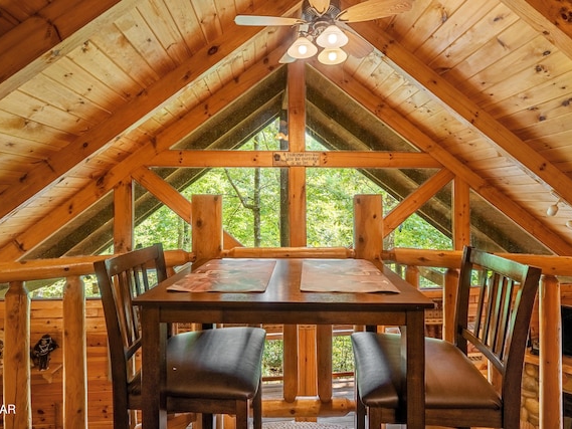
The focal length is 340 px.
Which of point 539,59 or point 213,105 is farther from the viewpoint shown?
point 213,105

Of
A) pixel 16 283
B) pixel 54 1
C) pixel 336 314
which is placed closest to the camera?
pixel 336 314

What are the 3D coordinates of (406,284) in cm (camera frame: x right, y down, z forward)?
(39, 23, 109)

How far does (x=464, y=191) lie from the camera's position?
3.88 metres

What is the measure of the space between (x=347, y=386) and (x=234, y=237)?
2.22m

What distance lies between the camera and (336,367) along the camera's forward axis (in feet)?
13.4

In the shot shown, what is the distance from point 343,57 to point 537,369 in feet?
12.4

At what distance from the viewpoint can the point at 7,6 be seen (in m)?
1.51

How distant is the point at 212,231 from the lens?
1701mm

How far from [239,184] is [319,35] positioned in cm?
211

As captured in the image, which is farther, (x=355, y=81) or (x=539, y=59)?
(x=355, y=81)

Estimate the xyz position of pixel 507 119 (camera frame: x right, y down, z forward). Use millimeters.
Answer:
(1818, -784, 2763)

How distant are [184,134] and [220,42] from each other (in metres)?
1.36

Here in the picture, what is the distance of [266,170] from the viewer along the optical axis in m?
3.92

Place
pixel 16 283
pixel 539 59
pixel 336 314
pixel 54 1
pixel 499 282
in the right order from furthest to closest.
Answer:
pixel 539 59 > pixel 54 1 > pixel 16 283 > pixel 499 282 > pixel 336 314

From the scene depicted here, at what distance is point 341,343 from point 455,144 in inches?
104

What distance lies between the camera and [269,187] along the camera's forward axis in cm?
394

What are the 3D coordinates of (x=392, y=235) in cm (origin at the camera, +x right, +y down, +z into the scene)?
(125, 25, 398)

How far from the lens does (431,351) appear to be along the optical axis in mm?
1210

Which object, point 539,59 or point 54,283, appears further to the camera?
point 54,283

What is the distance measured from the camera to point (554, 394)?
1314mm

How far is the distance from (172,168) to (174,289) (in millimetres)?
3090

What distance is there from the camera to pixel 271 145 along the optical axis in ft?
12.7
